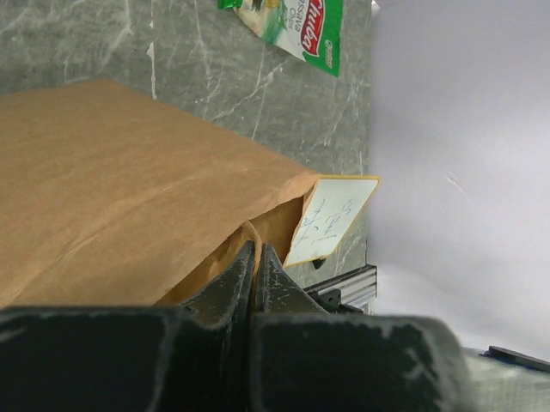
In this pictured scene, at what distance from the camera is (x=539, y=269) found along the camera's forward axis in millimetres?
704

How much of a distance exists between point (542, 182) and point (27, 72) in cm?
89.1

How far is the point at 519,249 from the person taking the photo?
72.5 cm

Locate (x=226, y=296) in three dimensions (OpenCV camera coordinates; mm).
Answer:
(-12, 22, 86)

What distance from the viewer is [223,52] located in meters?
0.546

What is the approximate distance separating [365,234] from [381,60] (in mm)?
476

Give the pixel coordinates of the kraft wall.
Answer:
[129, 172]

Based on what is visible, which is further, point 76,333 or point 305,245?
point 305,245

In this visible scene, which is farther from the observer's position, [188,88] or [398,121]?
[398,121]

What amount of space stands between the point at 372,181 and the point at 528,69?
1.353ft

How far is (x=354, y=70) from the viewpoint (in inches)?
32.45

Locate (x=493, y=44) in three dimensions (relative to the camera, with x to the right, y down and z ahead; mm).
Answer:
(479, -359, 726)

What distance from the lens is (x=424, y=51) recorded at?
82.7 cm

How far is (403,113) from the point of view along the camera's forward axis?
87.4cm

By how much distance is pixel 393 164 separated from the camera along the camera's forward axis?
906mm

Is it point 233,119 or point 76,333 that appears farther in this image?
point 233,119

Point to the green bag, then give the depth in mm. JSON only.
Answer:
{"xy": [301, 27], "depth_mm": 635}

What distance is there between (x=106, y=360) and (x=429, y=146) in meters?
0.916

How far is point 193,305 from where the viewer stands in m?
0.079
